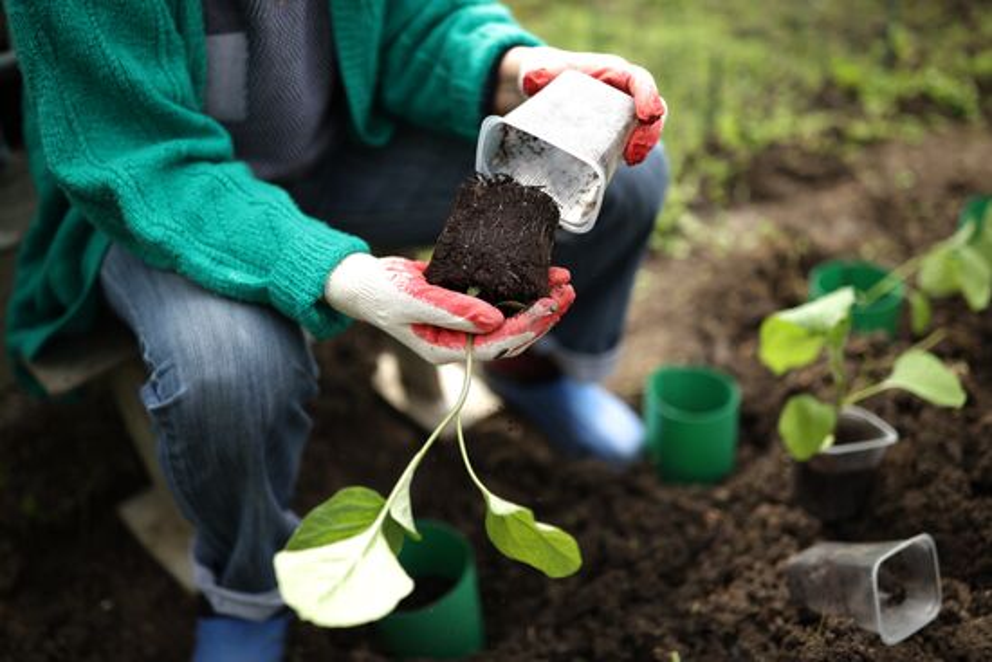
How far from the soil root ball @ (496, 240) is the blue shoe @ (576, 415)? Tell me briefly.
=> Approximately 0.43 m.
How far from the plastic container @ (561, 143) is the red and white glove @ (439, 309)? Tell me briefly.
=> Approximately 0.14 m.
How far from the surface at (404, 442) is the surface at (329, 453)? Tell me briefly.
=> Approximately 0.07 m.
